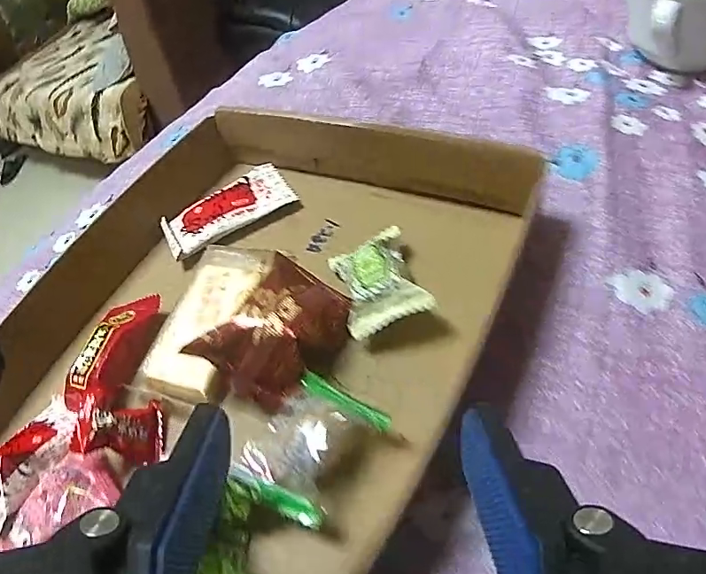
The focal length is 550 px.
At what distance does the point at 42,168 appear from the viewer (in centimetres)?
220.9

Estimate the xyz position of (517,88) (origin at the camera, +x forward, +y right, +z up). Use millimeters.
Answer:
(323, 106, 127)

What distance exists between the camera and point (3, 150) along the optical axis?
2.394 meters

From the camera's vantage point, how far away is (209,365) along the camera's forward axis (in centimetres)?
21.9

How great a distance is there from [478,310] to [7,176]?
108.04 inches

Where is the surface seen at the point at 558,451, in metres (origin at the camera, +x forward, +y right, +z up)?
(0.178, 0.073, -0.059)

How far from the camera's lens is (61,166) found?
2171 mm

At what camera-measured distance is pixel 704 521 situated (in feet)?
0.475

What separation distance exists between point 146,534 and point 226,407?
142 mm

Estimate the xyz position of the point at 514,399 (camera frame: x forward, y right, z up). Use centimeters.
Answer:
(19.6, 6.1, -4.3)

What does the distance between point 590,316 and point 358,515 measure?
0.121m

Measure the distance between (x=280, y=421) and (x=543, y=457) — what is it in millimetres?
94

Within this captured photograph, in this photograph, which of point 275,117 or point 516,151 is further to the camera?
point 275,117

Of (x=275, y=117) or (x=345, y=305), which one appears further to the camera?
(x=275, y=117)

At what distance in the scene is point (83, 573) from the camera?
0.208 feet

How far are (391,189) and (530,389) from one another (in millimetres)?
135

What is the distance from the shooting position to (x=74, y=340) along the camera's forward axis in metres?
0.265

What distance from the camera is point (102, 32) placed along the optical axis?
2017 mm

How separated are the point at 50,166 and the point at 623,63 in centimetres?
249.5

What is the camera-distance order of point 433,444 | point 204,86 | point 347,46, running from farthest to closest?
point 204,86
point 347,46
point 433,444

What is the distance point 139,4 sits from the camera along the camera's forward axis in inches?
44.02

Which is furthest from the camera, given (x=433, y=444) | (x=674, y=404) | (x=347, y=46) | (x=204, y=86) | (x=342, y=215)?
(x=204, y=86)

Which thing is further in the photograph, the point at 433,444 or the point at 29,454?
the point at 29,454
